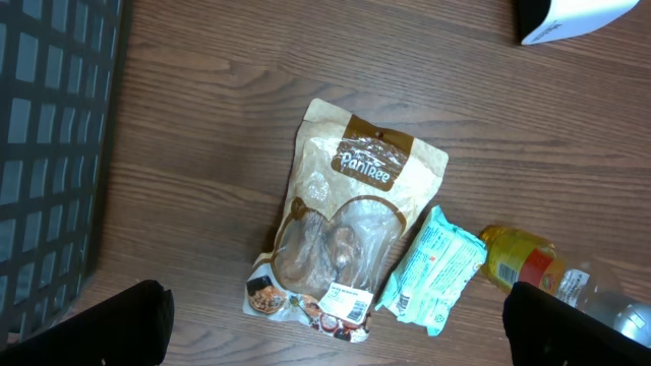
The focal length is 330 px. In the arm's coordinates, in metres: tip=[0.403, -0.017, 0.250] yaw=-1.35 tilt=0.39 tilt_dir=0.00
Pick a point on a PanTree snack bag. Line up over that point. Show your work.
PanTree snack bag: at (367, 171)
Going straight down, the gripper lands at: (305, 200)
Error right in the picture ≈ 0.063 m
Error up in the picture ≈ 0.028 m
Picture right, in the arm's axes = (cos(yaw), sin(yaw)) = (cos(-1.35), sin(-1.35)) = (0.219, -0.976)
Picture up, in the arm's axes = (-sin(yaw), cos(yaw)) = (0.976, 0.219)
Move = error right × picture right + error up × picture up = 0.063 × (0.219, -0.976) + 0.028 × (0.976, 0.219) = (0.041, -0.055) m
Target = tip + move = (0.403, -0.017) + (0.041, -0.055) = (0.444, -0.072) m
Distance to move = √(0.041² + (-0.055)²) = 0.069 m
Lined up already (within 0.02 m)? 0.069 ≥ 0.02, so no
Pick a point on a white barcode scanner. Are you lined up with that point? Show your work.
White barcode scanner: at (554, 19)
Going straight down, the gripper lands at: (305, 200)
Error right in the picture ≈ 0.222 m
Error up in the picture ≈ 0.168 m
Picture right, in the arm's axes = (cos(yaw), sin(yaw)) = (cos(-1.35), sin(-1.35)) = (0.219, -0.976)
Picture up, in the arm's axes = (-sin(yaw), cos(yaw)) = (0.976, 0.219)
Move = error right × picture right + error up × picture up = 0.222 × (0.219, -0.976) + 0.168 × (0.976, 0.219) = (0.213, -0.180) m
Target = tip + move = (0.403, -0.017) + (0.213, -0.180) = (0.616, -0.197) m
Distance to move = √(0.213² + (-0.180)²) = 0.279 m
Lined up (within 0.02 m)? 0.279 ≥ 0.02, so no
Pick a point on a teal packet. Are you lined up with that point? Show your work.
Teal packet: at (441, 262)
Going straight down, the gripper lands at: (305, 200)
Error right in the picture ≈ 0.140 m
Error up in the picture ≈ -0.064 m
Picture right, in the arm's axes = (cos(yaw), sin(yaw)) = (cos(-1.35), sin(-1.35)) = (0.219, -0.976)
Picture up, in the arm's axes = (-sin(yaw), cos(yaw)) = (0.976, 0.219)
Move = error right × picture right + error up × picture up = 0.140 × (0.219, -0.976) + (-0.064) × (0.976, 0.219) = (-0.032, -0.151) m
Target = tip + move = (0.403, -0.017) + (-0.032, -0.151) = (0.371, -0.168) m
Distance to move = √((-0.032)² + (-0.151)²) = 0.154 m
Lined up (within 0.02 m)? 0.154 ≥ 0.02, so no
